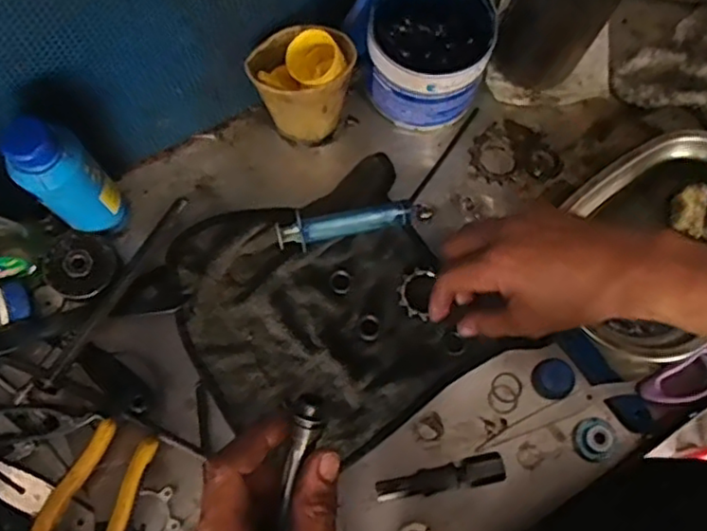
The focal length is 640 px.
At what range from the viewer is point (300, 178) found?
0.582m

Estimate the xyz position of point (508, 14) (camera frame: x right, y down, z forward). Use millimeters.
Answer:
(133, -216, 553)

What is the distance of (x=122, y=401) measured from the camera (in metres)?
0.490

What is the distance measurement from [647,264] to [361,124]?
285mm

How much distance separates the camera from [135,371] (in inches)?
20.06

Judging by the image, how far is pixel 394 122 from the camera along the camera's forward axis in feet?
1.875

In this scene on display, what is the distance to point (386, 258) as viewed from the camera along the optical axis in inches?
21.24

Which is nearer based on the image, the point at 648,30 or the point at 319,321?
the point at 319,321

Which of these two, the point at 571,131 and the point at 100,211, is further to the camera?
the point at 571,131

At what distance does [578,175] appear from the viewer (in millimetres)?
571

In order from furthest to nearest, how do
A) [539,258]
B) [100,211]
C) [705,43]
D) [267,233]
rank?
[705,43], [267,233], [100,211], [539,258]

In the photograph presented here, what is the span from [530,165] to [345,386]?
0.838 feet

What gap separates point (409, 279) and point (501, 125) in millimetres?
173

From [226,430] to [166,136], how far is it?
25.5cm

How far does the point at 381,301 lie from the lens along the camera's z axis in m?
0.524

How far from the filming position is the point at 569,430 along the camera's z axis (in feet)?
1.622

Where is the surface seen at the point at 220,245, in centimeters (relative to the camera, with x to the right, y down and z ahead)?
(-11.1, -1.7, 53.7)

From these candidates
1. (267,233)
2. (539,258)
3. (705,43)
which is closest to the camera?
(539,258)

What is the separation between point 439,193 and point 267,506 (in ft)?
1.040

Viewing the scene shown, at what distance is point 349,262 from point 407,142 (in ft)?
0.448

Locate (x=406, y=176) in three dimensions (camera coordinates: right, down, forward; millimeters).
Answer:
(58, -98, 709)

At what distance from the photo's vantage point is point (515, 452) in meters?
0.493

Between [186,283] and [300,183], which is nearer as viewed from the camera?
[186,283]
